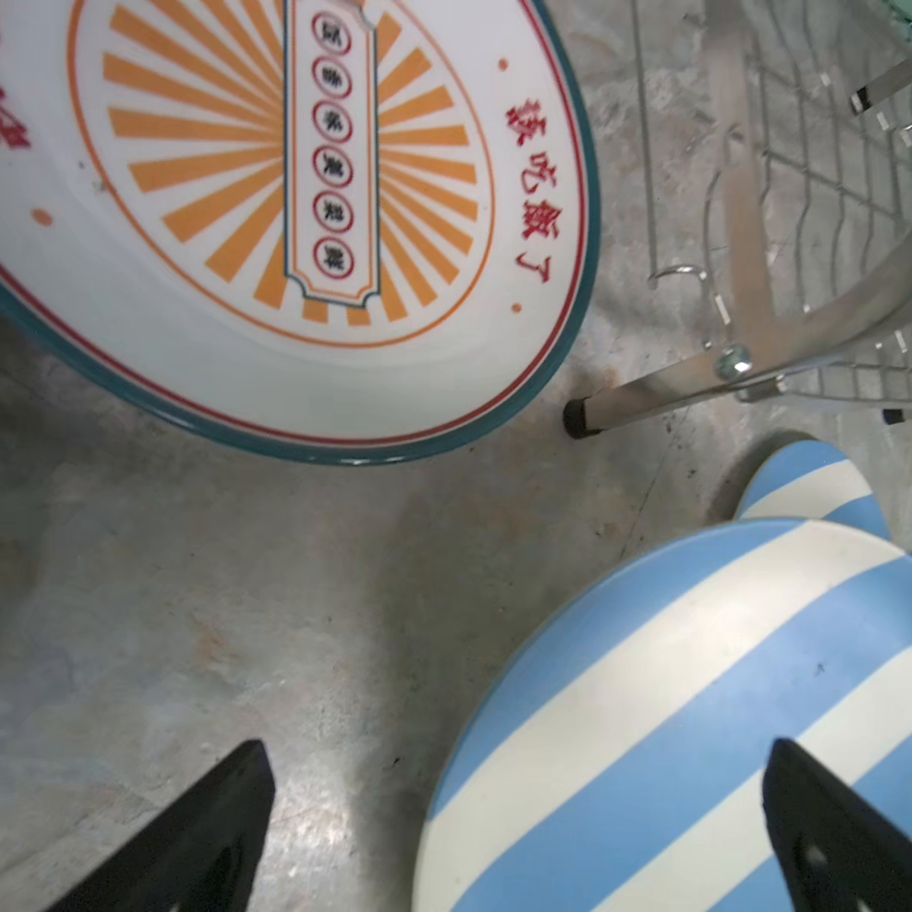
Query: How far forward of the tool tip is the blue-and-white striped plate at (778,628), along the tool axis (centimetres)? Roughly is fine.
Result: 6 centimetres
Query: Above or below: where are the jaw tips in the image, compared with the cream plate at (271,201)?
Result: below
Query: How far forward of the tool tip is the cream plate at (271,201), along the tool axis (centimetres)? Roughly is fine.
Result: 11 centimetres
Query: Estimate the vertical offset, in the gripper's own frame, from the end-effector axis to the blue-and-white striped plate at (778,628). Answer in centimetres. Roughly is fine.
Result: down: 3 centimetres
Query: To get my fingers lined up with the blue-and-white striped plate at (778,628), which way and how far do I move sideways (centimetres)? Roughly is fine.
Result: right: 8 centimetres
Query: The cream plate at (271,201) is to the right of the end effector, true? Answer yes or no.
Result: no
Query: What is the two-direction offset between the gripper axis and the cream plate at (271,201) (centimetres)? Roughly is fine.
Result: left: 7 centimetres, then up: 9 centimetres
